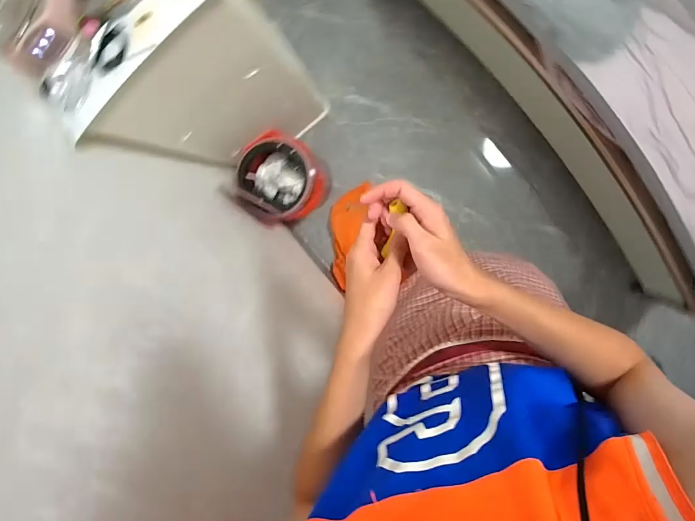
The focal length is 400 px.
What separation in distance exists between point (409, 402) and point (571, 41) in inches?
34.72

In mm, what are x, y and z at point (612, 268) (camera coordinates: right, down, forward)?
(1029, 53, 1316)

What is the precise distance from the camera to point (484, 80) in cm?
125.5

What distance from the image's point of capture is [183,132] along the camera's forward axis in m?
0.880

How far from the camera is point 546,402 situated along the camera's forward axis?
302 mm

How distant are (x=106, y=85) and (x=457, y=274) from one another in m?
0.638

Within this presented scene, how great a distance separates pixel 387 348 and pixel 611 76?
32.43 inches

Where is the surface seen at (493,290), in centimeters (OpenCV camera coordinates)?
(13.6, 2.9, 35.7)

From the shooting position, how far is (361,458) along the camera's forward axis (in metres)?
0.328

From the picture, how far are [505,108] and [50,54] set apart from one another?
1.360m

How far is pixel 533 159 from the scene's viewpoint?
1277 millimetres

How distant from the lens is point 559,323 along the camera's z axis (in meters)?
0.347

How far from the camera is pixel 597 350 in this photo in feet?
1.096

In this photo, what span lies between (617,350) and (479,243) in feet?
3.349

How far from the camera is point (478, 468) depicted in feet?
0.781

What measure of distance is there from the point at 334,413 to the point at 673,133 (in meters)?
1.029

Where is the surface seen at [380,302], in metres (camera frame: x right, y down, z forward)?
(0.031, 0.041, 0.384)

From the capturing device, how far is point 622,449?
19.0 centimetres
